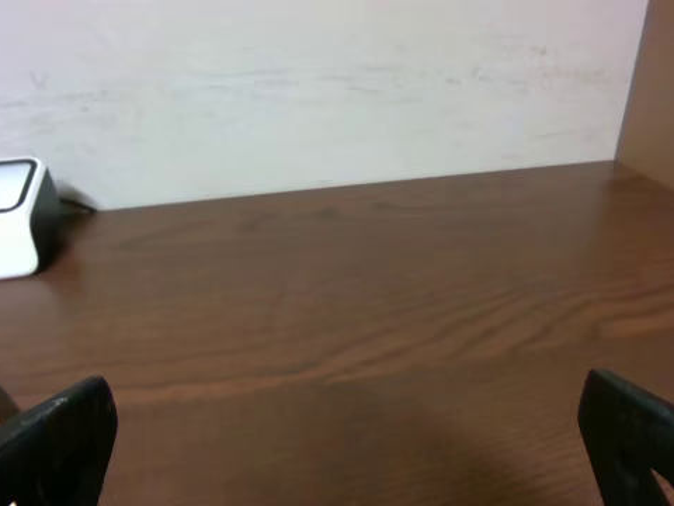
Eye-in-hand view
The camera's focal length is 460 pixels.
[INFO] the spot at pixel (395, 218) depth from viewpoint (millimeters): 536
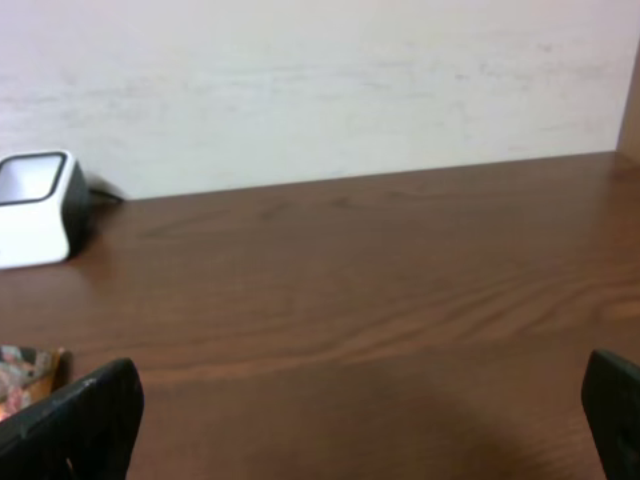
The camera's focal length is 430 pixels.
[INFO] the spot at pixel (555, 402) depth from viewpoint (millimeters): 274
